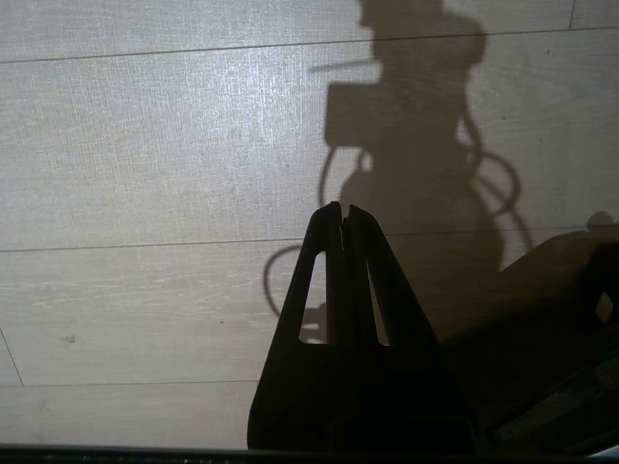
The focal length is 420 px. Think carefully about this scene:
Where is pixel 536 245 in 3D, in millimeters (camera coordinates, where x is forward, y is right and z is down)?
(462, 251, 14)

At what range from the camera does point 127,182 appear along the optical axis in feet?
1.437

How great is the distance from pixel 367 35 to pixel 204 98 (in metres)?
0.164

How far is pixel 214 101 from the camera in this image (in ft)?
1.334

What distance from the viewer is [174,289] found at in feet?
1.595

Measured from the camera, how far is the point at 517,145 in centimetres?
42.1

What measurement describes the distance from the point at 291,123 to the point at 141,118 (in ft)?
0.486

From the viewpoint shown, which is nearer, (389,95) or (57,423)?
(389,95)

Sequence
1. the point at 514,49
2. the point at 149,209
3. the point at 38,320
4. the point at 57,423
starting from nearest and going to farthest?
the point at 514,49
the point at 149,209
the point at 38,320
the point at 57,423

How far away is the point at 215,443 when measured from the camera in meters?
0.578

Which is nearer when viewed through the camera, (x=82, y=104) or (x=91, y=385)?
(x=82, y=104)

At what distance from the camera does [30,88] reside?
40.4 cm

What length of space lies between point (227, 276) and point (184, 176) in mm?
123

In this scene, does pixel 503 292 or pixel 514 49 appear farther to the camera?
pixel 503 292

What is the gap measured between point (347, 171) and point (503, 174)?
0.527 ft

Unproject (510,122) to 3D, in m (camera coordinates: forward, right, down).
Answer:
(0.413, 0.198, -0.108)

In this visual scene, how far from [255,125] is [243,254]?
14.3cm

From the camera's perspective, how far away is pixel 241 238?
461 millimetres

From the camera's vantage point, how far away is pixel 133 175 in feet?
1.428

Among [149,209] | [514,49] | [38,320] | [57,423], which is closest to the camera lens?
[514,49]

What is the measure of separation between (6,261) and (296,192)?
13.71 inches

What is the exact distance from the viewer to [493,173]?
0.432 metres

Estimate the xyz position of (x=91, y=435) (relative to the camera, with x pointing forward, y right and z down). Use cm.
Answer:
(58.3, -30.7, 28.9)
